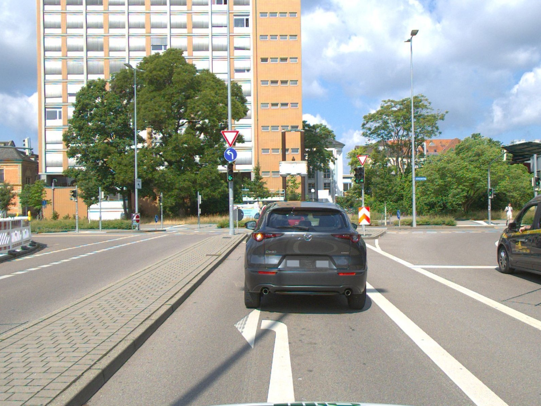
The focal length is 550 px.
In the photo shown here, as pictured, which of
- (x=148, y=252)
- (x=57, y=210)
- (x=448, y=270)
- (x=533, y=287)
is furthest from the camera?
(x=57, y=210)

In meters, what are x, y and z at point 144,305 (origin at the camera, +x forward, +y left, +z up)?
(7.56, 1.72, -1.33)

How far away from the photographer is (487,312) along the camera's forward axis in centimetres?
776

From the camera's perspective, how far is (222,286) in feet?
32.9

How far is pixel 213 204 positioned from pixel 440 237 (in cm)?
4850

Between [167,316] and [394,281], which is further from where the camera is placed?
[394,281]

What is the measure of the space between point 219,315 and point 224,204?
2486 inches

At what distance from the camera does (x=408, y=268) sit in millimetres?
13171

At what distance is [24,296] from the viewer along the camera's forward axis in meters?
9.37

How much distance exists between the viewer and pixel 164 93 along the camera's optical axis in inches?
2487

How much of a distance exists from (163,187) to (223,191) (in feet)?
23.6

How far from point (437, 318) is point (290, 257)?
215 centimetres

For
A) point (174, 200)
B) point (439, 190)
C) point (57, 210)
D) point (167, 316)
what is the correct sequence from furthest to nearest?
point (57, 210)
point (174, 200)
point (439, 190)
point (167, 316)

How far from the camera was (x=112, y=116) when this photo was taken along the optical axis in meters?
61.3

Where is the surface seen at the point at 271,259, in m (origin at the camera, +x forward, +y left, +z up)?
(7.25, -0.02, -0.72)

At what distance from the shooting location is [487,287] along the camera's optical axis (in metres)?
10.1

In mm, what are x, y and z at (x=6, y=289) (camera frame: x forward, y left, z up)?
(10480, 4973, -1556)

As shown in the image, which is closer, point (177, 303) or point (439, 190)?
point (177, 303)

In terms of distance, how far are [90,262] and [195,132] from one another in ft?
164

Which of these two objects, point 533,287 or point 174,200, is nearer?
point 533,287

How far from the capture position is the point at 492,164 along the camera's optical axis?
52084 millimetres

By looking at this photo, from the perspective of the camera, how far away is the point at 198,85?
2620 inches

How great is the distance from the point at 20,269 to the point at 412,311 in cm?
1042
